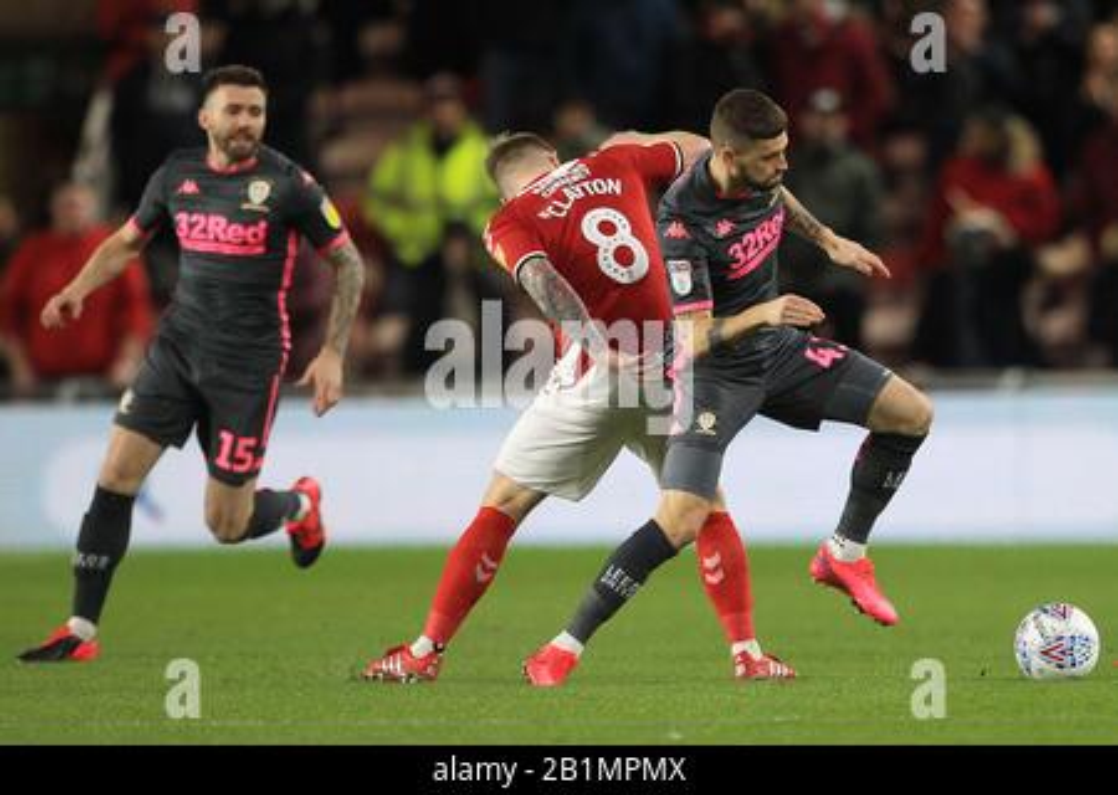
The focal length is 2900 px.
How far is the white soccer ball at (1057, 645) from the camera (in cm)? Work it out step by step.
Edges: (1014, 640), (1101, 640)
Actual size ≈ 32.3 cm
Size in the image = 1101 − 1014 = 87 px
Depth = focal length × actual size ÷ size in the image = 2900 × 32.3 ÷ 87 = 1076.7 cm
